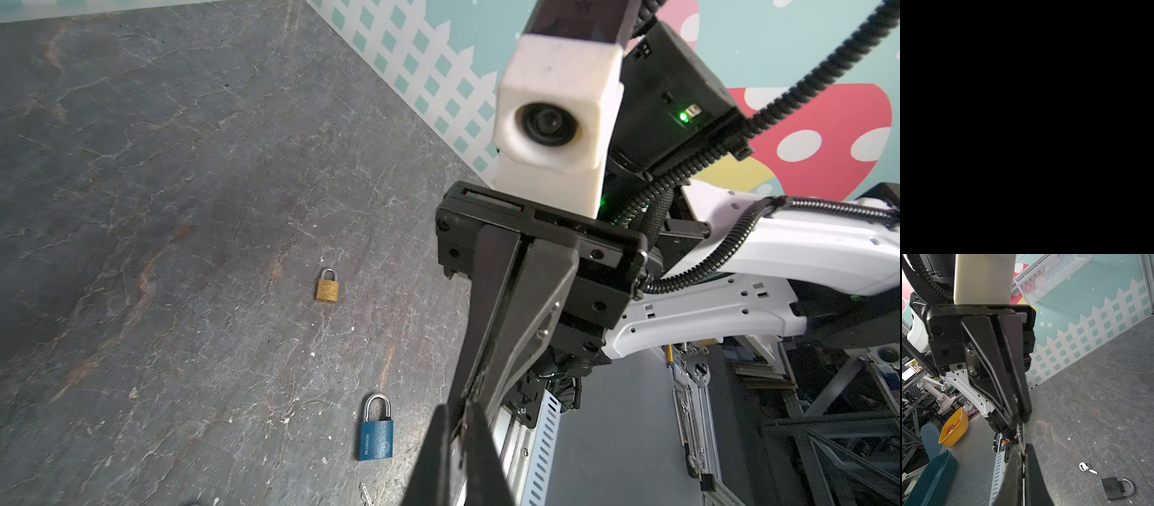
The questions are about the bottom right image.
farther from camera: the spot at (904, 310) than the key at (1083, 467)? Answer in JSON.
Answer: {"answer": true}
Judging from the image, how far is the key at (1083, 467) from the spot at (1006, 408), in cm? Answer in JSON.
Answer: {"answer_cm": 34.3}
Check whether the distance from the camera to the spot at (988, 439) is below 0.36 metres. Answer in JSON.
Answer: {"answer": false}
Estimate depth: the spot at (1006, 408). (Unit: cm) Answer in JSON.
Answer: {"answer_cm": 8.7}
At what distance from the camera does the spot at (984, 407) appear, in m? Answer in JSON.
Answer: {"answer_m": 0.440}
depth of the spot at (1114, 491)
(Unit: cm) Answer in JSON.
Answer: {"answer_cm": 28.0}
